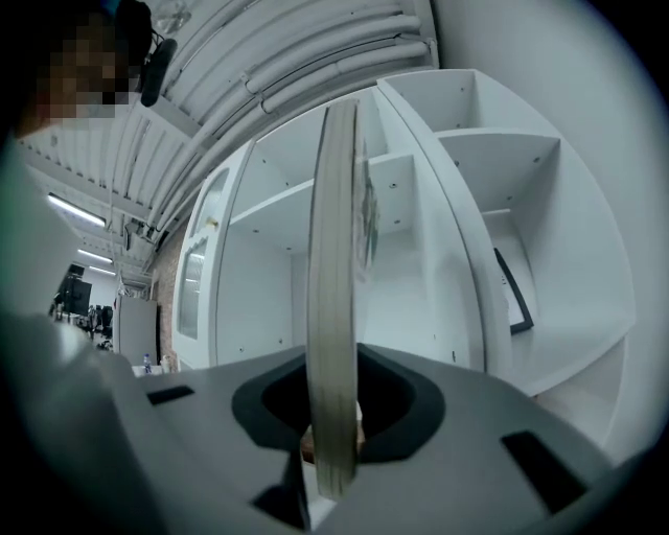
Find a book. Give the pixel, then the depth in mm. Not visible? Then just say 'missing'.
(335, 315), 58 mm
What's the camera's distance to the spot at (227, 140)?
approximately 832 mm
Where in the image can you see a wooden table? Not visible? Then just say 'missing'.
missing
